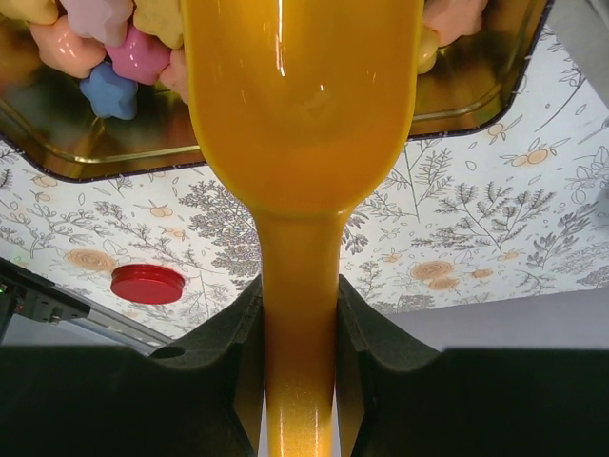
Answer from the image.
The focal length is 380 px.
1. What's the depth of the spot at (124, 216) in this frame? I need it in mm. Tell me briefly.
Relative to the camera, the spot at (124, 216) sits at a depth of 261 millimeters.
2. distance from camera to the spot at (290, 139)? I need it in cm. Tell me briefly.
Measured from the camera, the spot at (290, 139) is 8.9 centimeters away.
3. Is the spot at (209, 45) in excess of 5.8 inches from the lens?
no
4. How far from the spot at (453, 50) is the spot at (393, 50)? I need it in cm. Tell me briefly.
The distance separating the spot at (393, 50) and the spot at (453, 50) is roughly 7.3 centimeters.
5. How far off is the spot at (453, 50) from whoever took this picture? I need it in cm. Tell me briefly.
The depth of the spot at (453, 50) is 14.1 centimeters.
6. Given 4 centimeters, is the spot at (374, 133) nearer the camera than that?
no
